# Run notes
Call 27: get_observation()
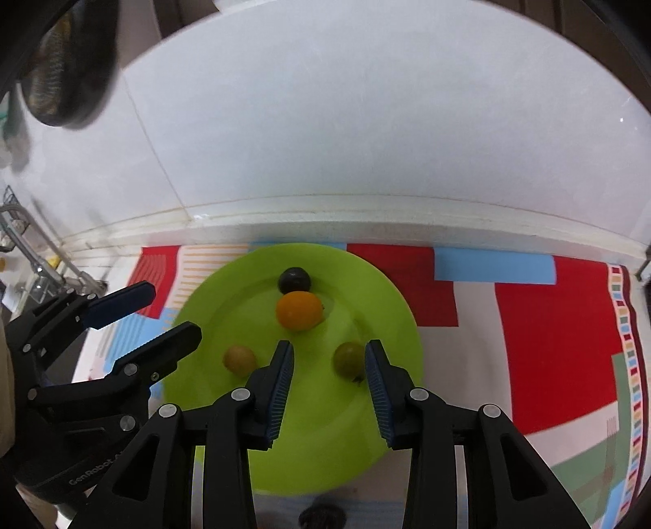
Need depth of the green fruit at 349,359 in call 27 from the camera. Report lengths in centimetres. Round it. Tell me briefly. Roughly 17 cm.
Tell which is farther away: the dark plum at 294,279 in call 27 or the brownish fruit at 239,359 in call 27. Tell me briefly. Probably the dark plum.
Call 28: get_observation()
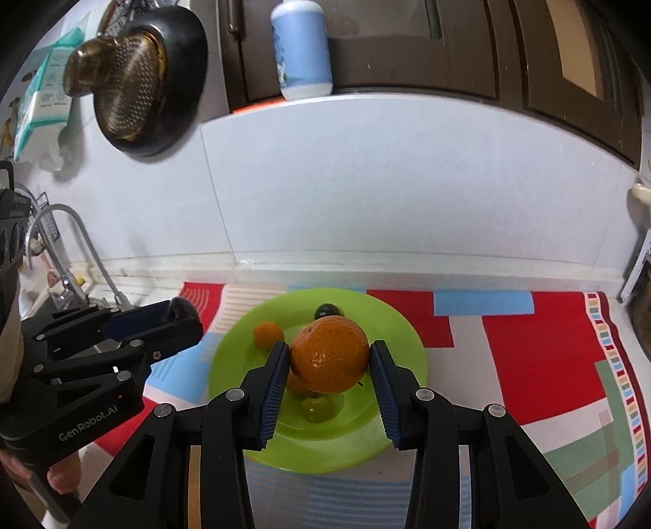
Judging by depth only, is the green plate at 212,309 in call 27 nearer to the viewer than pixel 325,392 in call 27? no
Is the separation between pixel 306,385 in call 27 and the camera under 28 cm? yes
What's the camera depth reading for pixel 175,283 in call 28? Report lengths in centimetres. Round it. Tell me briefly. That's 38 cm.
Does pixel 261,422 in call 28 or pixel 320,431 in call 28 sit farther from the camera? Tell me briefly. Pixel 320,431 in call 28, it's more distant.
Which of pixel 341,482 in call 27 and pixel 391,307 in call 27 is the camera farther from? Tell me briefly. That would be pixel 391,307 in call 27.
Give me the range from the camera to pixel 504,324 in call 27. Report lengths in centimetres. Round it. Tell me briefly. I'd estimate 19 cm.
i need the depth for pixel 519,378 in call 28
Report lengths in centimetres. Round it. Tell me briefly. About 20 cm from the camera.
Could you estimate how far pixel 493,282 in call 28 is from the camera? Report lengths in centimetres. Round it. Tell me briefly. 28 cm.
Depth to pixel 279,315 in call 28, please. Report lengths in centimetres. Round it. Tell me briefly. It's about 30 cm away.
